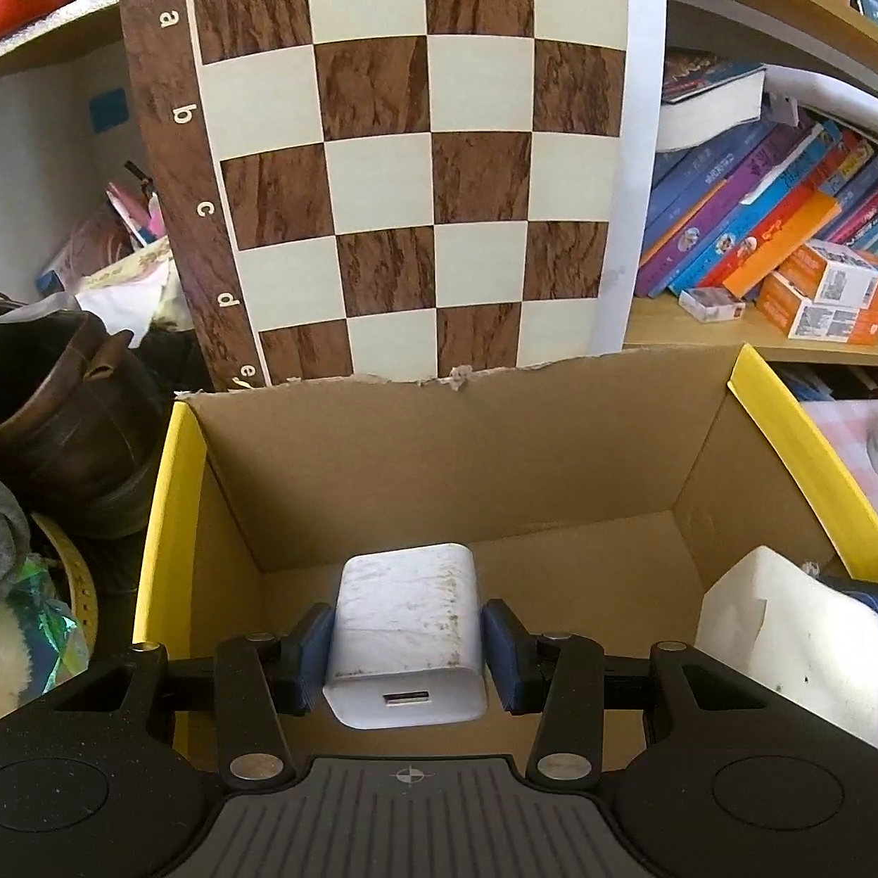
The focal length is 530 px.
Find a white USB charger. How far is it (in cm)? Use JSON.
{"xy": [405, 634], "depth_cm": 13.1}
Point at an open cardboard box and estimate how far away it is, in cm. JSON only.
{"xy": [454, 458], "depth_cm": 21.8}
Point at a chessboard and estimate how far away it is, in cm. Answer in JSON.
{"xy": [412, 183], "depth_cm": 13.9}
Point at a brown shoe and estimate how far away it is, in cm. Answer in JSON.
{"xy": [53, 416], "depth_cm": 16.5}
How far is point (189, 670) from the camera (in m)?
0.089
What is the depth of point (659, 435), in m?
0.228
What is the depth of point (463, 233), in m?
0.153
